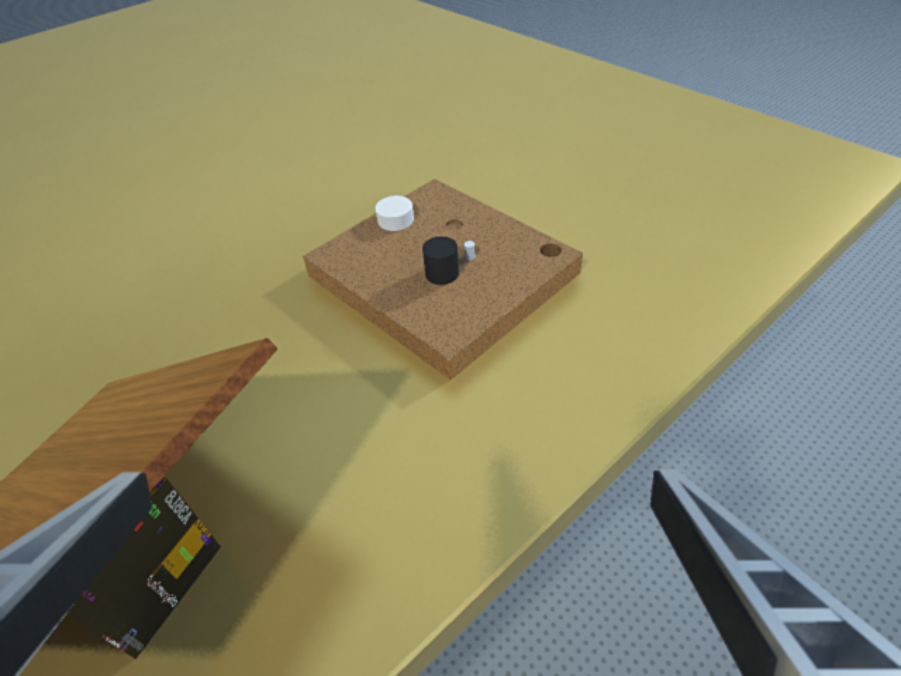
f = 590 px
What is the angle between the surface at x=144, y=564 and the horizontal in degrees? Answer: 90
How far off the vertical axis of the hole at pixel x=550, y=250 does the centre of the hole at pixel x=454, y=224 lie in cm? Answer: 8
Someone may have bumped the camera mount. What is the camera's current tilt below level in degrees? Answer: 47
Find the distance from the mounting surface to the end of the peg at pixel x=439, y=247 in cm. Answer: 2
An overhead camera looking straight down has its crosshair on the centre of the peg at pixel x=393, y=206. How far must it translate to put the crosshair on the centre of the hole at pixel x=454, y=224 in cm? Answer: 5
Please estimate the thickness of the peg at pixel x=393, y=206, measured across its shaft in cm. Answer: 3
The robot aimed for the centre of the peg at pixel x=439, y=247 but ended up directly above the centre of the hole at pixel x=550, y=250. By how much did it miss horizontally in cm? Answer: 8
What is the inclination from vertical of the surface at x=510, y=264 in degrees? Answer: 90
